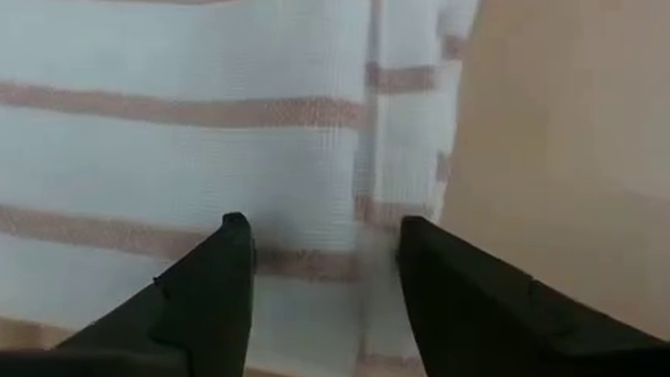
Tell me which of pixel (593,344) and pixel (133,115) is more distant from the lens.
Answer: pixel (133,115)
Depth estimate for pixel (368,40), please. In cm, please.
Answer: 12.1
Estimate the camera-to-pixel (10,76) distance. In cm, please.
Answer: 12.2
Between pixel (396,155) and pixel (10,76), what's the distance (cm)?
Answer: 9.9
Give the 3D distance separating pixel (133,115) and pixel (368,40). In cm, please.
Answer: 6.0
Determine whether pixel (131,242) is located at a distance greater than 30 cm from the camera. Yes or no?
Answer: no
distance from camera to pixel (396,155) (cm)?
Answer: 12.3
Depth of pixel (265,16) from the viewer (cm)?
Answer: 12.0
